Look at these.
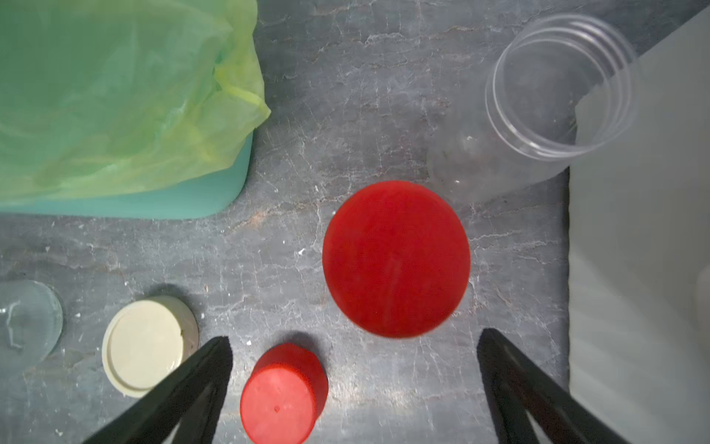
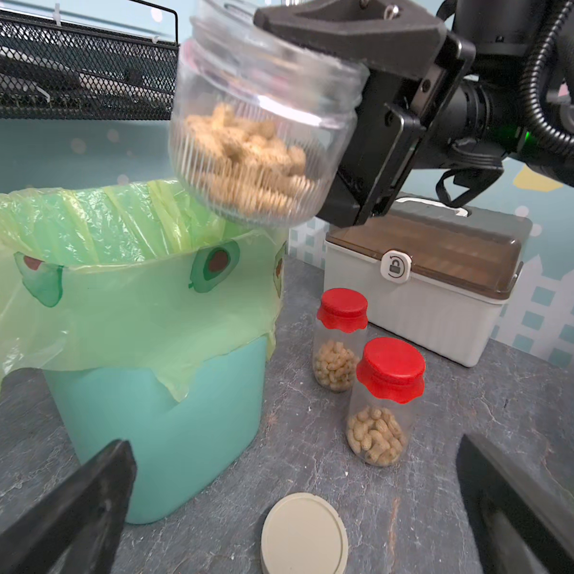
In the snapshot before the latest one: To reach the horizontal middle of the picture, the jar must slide left.
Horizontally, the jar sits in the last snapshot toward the right.
